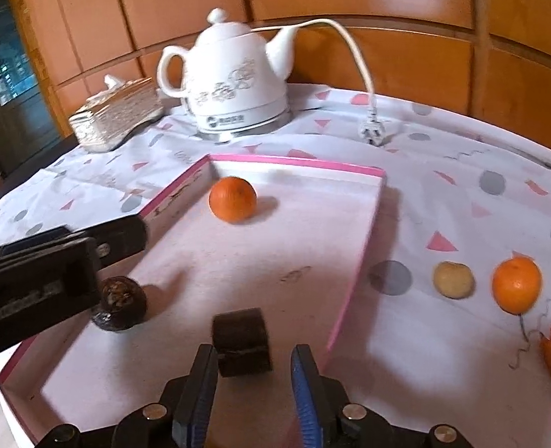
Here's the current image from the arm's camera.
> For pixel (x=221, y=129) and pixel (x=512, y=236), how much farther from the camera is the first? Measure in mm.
204
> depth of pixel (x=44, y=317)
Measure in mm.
64
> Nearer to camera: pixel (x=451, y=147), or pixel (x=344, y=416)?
pixel (x=344, y=416)
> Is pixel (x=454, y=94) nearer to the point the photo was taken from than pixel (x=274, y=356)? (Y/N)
N
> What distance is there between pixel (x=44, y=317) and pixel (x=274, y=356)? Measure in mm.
128
